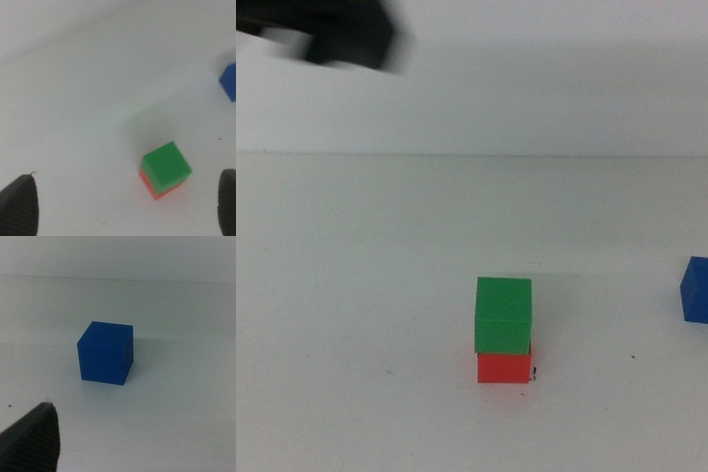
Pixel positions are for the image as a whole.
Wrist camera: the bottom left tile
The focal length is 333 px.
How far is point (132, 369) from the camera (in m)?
0.41
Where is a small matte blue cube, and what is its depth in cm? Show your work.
Location: (104, 352)
Opposite edges: (101, 382), (108, 323)
Apparent span = √((108 - 101)² + (382 - 323)²) = 59 px
Physical span ≈ 6.9 cm
Distance = focal length · physical span / apparent span = 333 · 6.9 / 59 = 38.9 cm
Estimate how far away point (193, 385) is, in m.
0.39
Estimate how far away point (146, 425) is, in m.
0.34
